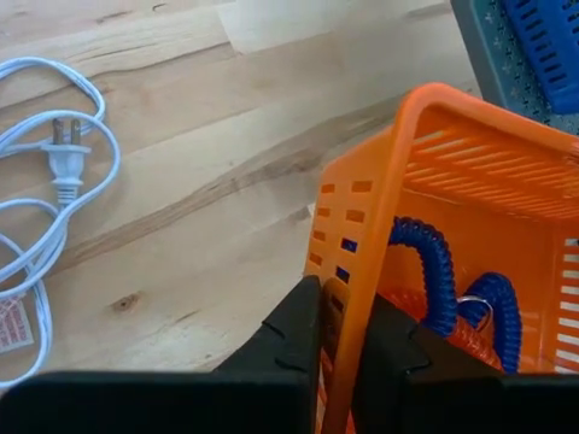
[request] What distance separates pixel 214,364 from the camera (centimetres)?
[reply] Depth: 28.0 cm.
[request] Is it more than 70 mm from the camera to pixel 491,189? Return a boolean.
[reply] True
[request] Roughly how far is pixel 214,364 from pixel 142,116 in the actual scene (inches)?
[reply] My estimate is 7.3 in.
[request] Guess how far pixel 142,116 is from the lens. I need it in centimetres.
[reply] Estimated at 27.7 cm.
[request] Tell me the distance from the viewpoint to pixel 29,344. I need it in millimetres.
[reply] Pixel 29,344 sits about 234 mm away.
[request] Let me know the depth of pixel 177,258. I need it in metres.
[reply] It's about 0.278 m away.
